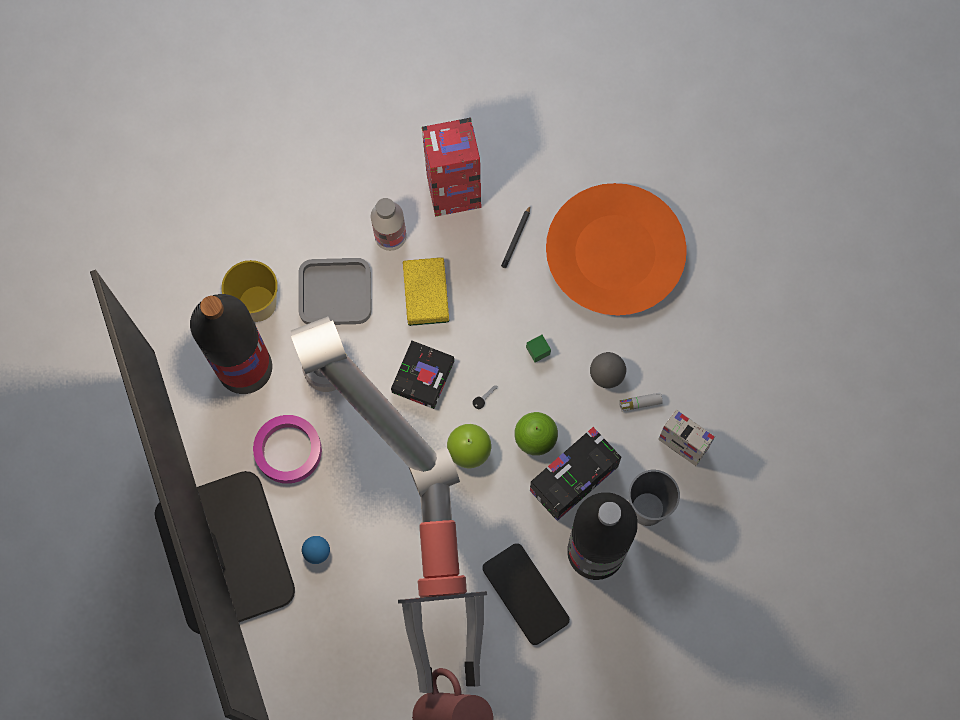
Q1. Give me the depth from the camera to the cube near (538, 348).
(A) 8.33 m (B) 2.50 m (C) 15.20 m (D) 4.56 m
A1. B

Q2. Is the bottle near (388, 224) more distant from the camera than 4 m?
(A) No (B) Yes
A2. A

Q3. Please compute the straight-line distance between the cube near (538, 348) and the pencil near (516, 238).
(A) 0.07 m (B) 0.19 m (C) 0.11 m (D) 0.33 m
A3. B

